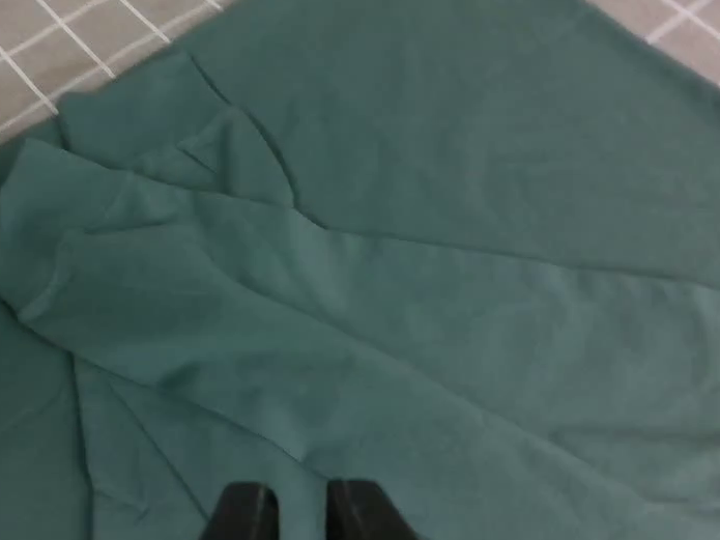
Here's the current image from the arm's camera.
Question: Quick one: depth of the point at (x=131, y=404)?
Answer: 436 millimetres

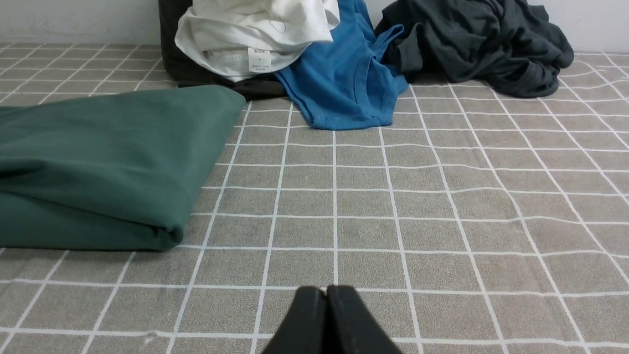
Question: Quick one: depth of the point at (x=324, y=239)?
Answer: 376 millimetres

